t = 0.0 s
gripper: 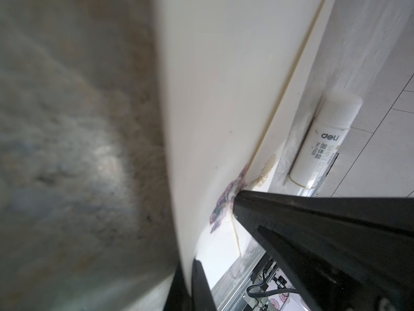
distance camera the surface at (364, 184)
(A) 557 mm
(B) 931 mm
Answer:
A
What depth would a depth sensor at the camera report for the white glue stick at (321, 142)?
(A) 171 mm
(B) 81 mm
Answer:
A
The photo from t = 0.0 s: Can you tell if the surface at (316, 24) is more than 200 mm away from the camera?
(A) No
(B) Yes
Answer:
A
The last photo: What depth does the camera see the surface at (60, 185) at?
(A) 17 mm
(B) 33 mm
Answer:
B
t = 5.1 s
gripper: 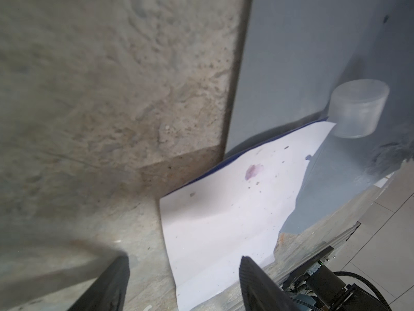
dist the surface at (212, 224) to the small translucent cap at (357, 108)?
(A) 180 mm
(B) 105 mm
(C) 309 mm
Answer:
B
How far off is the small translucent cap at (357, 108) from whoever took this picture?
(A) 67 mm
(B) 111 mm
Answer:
B
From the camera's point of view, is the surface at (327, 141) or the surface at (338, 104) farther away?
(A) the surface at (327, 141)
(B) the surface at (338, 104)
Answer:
A
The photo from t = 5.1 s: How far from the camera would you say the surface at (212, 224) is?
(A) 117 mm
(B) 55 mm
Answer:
A
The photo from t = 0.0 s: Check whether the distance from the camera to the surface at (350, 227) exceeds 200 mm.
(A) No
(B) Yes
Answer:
A
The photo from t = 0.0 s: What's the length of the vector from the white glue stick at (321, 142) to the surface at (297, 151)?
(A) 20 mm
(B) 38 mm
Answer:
A
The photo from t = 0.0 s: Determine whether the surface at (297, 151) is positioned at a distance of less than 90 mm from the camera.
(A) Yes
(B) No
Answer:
B
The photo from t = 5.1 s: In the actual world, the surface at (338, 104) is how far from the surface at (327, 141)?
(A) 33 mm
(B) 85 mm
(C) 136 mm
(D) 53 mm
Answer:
A
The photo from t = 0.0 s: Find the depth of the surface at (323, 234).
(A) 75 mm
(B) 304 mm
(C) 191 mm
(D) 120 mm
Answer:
A
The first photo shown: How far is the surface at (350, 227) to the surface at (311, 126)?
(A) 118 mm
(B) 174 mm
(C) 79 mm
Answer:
A
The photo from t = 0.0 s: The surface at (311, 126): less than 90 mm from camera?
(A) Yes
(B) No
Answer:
B
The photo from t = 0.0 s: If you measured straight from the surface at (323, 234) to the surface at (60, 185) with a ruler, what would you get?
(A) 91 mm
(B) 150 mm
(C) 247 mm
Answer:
A
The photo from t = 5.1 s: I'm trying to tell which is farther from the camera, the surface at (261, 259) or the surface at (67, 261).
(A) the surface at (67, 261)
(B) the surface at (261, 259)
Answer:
B
